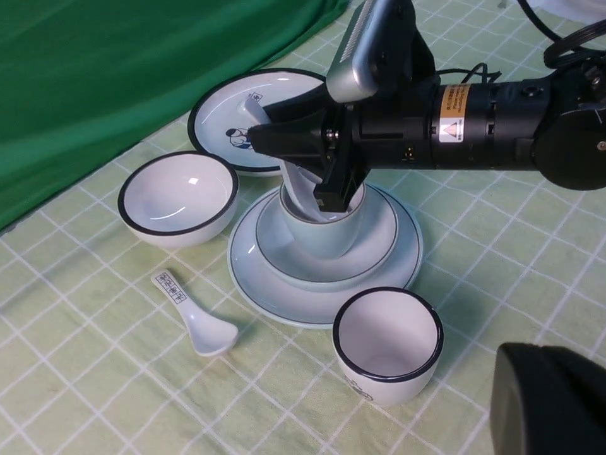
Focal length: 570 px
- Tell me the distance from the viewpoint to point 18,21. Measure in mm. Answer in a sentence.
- That's 541 millimeters.
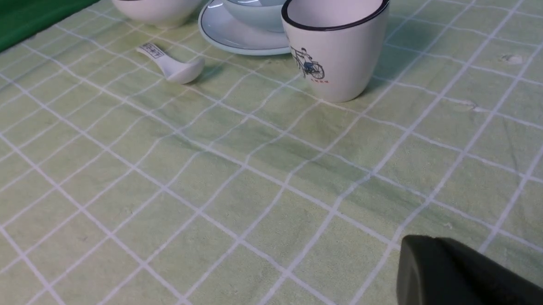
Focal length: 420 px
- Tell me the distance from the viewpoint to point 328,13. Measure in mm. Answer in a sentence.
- That's 339 millimeters.
